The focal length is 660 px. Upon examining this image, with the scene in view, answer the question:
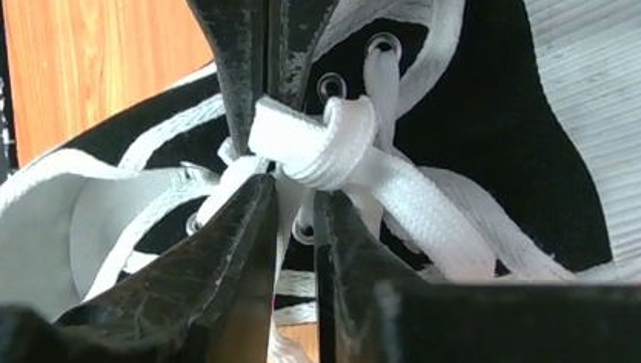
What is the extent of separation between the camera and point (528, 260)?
0.132 m

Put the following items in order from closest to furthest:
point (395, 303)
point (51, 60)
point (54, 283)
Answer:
point (395, 303) → point (54, 283) → point (51, 60)

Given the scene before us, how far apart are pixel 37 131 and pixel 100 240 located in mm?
126

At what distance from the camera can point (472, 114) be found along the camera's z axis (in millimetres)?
139

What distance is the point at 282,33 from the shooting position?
0.375ft

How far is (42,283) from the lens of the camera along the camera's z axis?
235 millimetres

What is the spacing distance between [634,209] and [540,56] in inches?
1.33

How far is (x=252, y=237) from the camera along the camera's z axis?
0.382 feet

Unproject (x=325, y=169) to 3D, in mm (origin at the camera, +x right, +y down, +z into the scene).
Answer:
(1, -2, 122)

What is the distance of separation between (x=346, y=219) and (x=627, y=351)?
0.086 meters

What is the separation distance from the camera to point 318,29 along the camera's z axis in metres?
0.115

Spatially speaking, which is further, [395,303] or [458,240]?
[458,240]

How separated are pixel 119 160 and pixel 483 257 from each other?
0.099m

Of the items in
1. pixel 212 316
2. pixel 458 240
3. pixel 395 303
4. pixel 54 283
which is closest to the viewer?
pixel 395 303

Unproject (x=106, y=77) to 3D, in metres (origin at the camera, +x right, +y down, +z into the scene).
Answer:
(-0.096, -0.047, 0.294)

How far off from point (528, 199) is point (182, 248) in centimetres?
6.9

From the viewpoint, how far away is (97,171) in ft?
0.579

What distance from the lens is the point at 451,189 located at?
0.455ft

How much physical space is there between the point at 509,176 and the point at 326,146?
0.040m

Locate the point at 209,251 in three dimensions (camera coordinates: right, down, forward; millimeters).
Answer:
(-17, 11, 105)

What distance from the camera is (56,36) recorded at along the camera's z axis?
0.319m

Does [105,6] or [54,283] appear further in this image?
[105,6]

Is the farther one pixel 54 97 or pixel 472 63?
pixel 54 97
